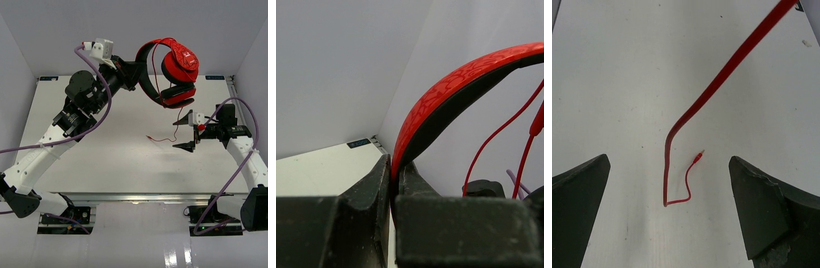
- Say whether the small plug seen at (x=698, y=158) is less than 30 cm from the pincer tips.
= yes
